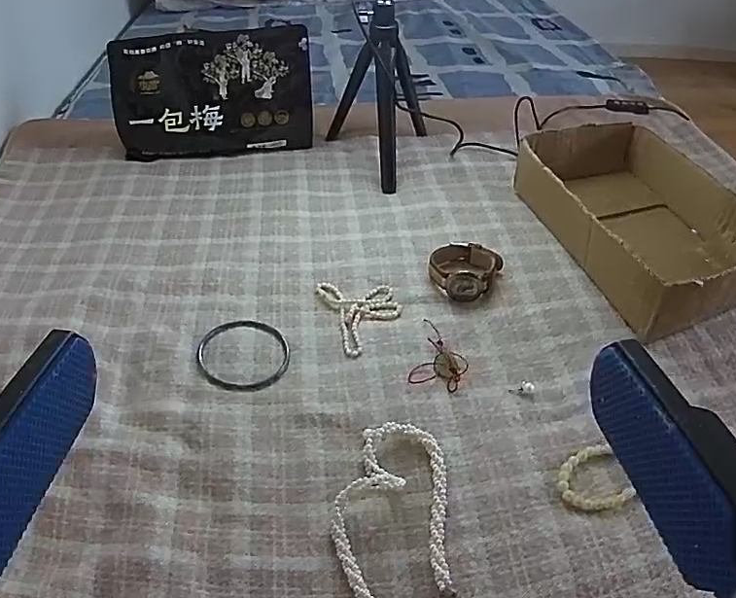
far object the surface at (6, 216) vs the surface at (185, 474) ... the surface at (6, 216)
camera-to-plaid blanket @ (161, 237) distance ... 56.2 cm
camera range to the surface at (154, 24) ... 115.3 cm
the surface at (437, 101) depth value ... 80.8 cm
